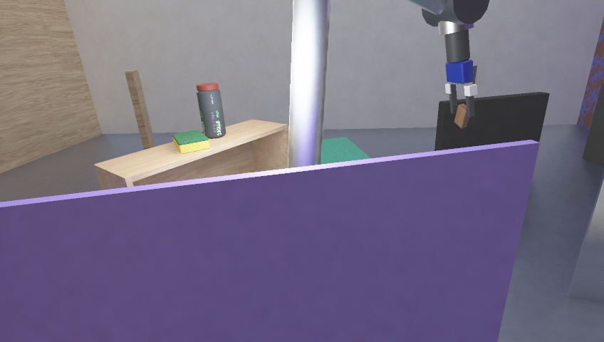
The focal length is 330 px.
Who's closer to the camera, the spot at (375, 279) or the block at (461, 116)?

the spot at (375, 279)

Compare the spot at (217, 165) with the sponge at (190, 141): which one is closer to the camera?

the sponge at (190, 141)

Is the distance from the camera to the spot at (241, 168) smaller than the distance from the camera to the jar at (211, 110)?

no

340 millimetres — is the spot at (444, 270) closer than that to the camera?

no

